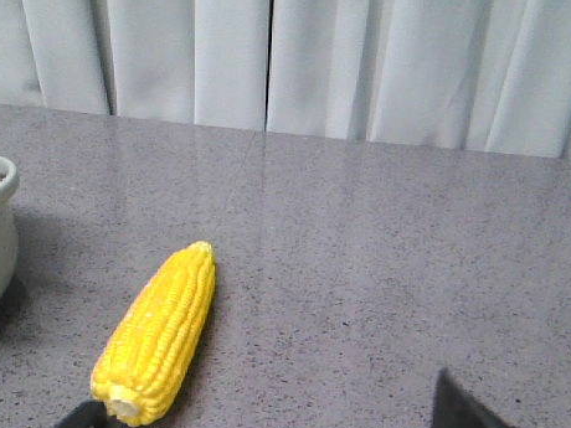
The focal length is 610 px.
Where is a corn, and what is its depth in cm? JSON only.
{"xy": [143, 364], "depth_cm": 34.8}
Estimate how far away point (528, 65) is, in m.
0.670
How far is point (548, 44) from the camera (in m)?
0.654
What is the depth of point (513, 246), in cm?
56.3
